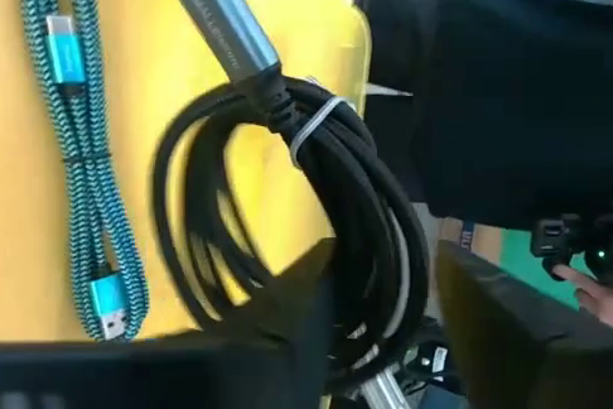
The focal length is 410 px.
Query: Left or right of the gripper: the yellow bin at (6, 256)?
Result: Left.
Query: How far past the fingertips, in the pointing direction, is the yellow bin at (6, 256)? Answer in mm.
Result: 44 millimeters.
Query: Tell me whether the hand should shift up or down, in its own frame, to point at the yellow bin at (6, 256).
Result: Down.
